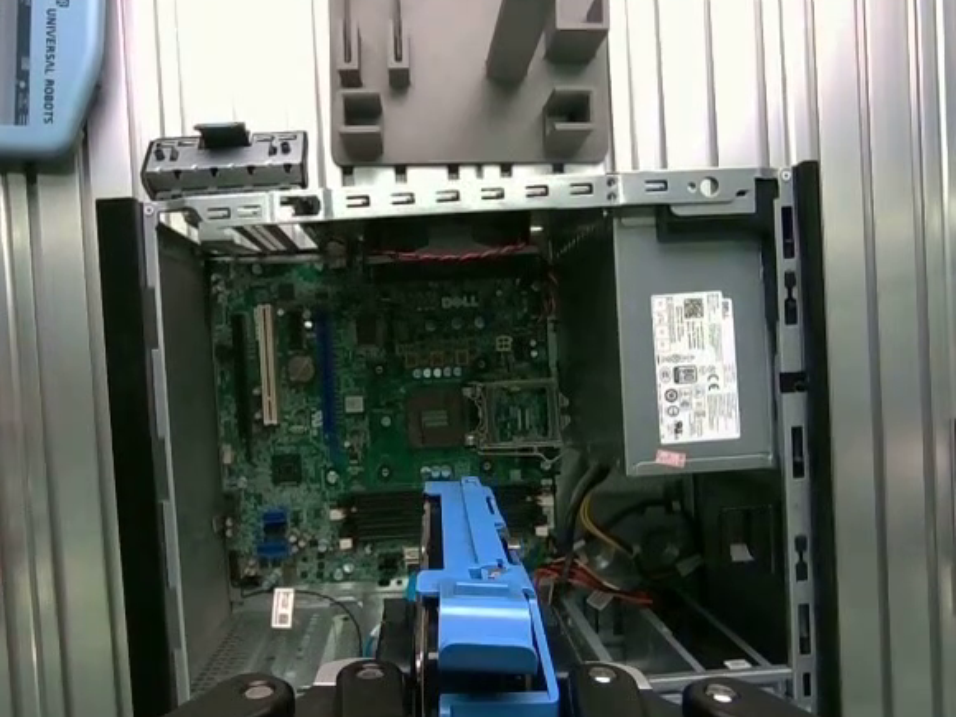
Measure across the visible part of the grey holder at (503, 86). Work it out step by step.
Actual size ≈ 20.3 cm
Edges: (336, 70), (608, 67)
Size in pixels = √((608 − 336)² + (70 − 67)²) = 272 px
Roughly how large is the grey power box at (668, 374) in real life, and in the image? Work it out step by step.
Actual size ≈ 12.6 cm
Edges: (659, 225), (674, 469)
Size in pixels = √((674 − 659)² + (469 − 225)²) = 244 px
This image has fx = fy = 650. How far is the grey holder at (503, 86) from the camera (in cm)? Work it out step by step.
Depth = focal length × actual size ÷ size in pixels = 650 × 20.3 ÷ 272 = 48.5 cm
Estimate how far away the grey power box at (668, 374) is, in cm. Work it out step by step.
Depth = focal length × actual size ÷ size in pixels = 650 × 12.6 ÷ 244 = 33.6 cm
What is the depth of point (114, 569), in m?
0.495
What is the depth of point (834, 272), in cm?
49.6
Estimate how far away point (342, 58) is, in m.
0.457
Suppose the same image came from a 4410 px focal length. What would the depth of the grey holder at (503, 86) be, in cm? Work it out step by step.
Depth = focal length × actual size ÷ size in pixels = 4410 × 20.3 ÷ 272 = 329.1 cm
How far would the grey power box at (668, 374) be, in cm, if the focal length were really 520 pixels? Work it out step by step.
Depth = focal length × actual size ÷ size in pixels = 520 × 12.6 ÷ 244 = 26.9 cm
